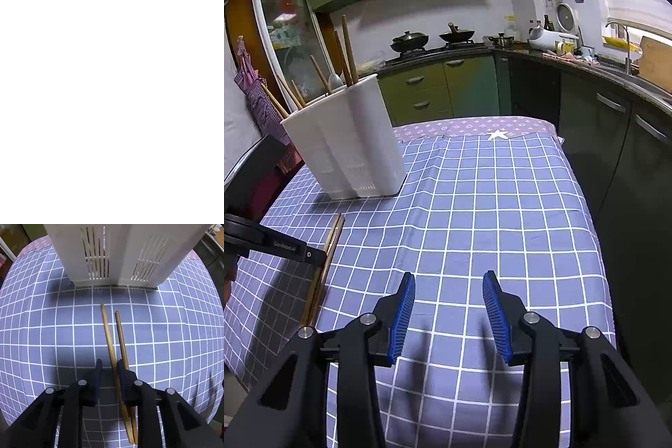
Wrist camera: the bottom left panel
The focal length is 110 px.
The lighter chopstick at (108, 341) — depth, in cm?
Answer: 13.1cm from the camera.
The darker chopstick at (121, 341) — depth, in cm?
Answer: 13.2cm from the camera.
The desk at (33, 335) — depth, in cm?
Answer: 12.7cm from the camera.
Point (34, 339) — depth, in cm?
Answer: 12.6cm from the camera.
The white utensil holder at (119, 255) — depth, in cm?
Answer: 8.2cm from the camera.
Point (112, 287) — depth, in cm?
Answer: 14.2cm from the camera.
